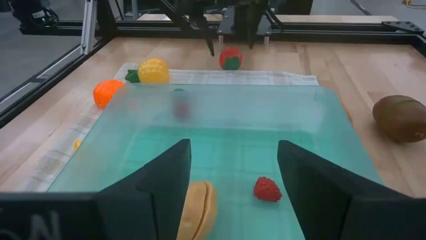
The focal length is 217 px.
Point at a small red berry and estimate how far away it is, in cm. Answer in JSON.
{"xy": [267, 190], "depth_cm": 21.1}
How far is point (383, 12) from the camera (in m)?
3.031
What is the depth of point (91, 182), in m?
0.216
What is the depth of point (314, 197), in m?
0.075
